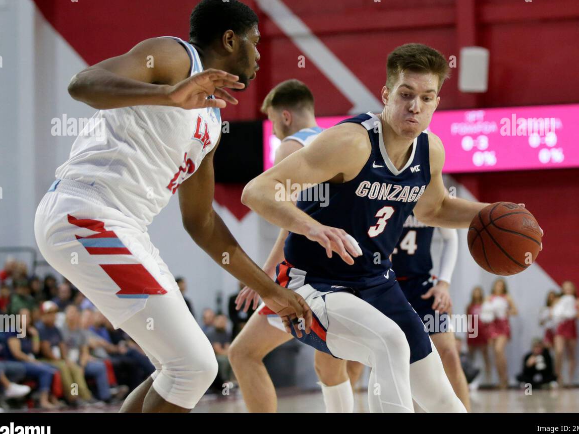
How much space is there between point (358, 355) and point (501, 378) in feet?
26.9

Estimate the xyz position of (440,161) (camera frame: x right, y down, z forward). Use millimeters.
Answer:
(678, -252, 3393)

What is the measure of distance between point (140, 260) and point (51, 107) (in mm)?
10265

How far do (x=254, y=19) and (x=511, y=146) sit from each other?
26.2 feet

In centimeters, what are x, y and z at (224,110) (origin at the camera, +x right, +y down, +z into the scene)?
(-99, -163, 1154)

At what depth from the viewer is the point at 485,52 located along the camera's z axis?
10844mm

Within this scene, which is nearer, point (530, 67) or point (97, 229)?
point (97, 229)

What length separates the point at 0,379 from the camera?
7.31 m

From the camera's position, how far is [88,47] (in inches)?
481

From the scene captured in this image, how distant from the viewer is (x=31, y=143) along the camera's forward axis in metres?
12.1

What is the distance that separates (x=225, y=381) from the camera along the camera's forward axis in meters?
8.87

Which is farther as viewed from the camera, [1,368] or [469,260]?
[469,260]

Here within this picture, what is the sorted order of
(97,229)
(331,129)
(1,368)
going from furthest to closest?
(1,368) → (331,129) → (97,229)

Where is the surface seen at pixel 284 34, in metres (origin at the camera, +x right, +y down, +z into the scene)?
(-0.08, -2.92, 12.06)

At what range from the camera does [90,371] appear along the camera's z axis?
8.10 m

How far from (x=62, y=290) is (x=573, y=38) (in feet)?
26.4

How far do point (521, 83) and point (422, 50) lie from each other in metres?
8.70

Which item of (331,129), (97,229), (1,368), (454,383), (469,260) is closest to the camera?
(97,229)

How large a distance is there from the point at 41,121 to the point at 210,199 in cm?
986

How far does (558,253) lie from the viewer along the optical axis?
1109 centimetres

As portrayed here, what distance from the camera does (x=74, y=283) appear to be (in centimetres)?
273

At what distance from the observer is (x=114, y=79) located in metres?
2.41

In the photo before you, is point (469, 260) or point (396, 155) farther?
point (469, 260)
